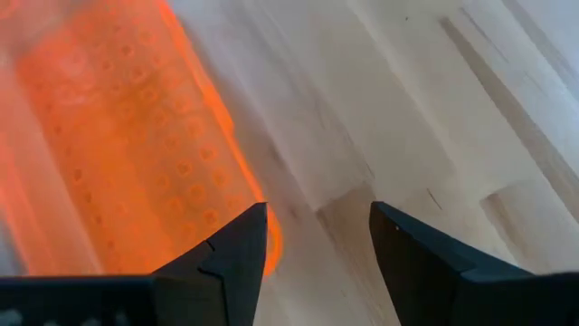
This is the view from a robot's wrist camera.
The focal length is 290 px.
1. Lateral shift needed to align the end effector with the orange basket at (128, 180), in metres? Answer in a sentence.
Laterally, the orange basket at (128, 180) lies away from the gripper tips by 0.117 m left.
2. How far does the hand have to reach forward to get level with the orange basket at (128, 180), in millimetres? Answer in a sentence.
Ignoring sideways offset, the orange basket at (128, 180) is ahead of the fingertips along the gripper's axis by 75 mm.
